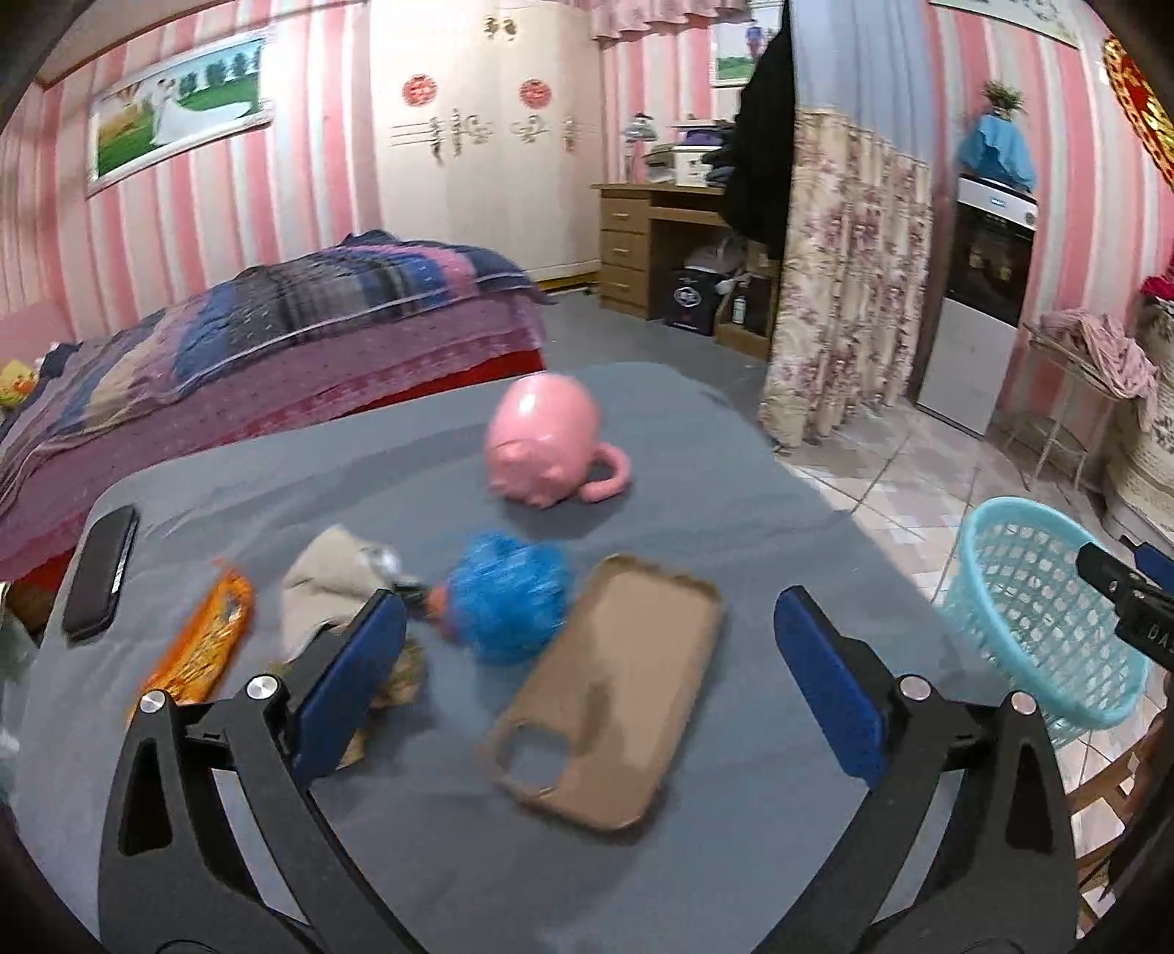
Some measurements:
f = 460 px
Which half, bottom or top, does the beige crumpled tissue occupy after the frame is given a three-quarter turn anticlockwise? Top
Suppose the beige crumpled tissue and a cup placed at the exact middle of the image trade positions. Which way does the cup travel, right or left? Left
